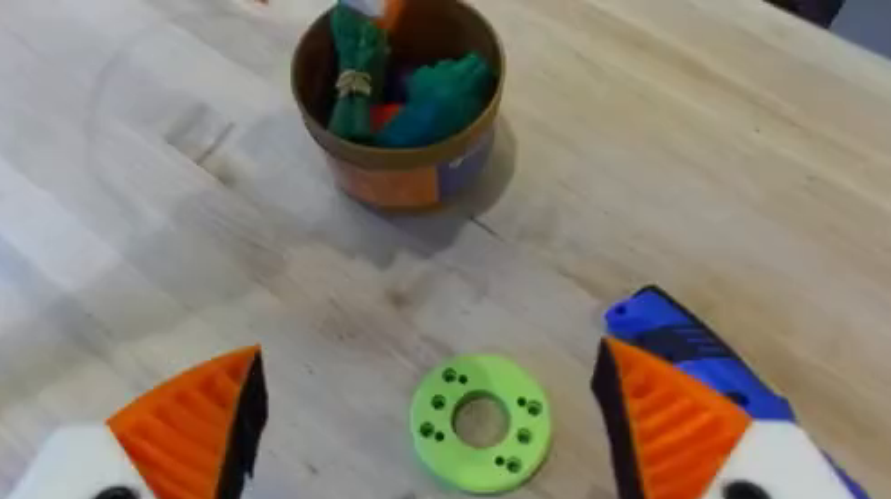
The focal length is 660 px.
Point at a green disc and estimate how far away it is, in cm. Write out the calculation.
Location: (480, 424)
Edge pixels: (410, 424), (549, 424)
Size in the image = 549 - 410 = 139 px
Actual size ≈ 8.8 cm
Distance from the camera = focal length × actual size / size in the image = 660 × 8.8 / 139 = 41.8 cm
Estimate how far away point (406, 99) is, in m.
0.473
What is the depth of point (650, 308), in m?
0.426
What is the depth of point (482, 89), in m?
0.431
